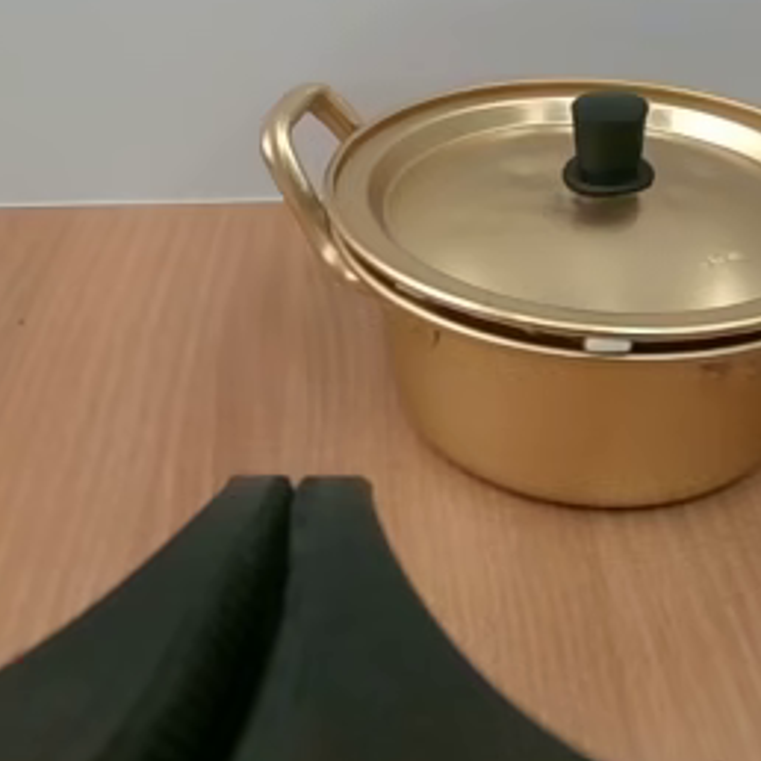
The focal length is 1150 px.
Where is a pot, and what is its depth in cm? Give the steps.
Location: (614, 269)
Edges: (625, 84), (625, 505)
Apparent size = 505 - 84 = 421 px
True size ≈ 12.3 cm
Depth = focal length × true size / apparent size = 1150 × 12.3 / 421 = 33.6 cm
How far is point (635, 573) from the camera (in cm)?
31.1
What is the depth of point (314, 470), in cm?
35.0
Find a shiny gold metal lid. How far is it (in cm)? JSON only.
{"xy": [626, 210], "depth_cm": 33.5}
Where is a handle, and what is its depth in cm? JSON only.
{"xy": [346, 122], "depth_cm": 39.2}
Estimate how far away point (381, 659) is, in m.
0.078
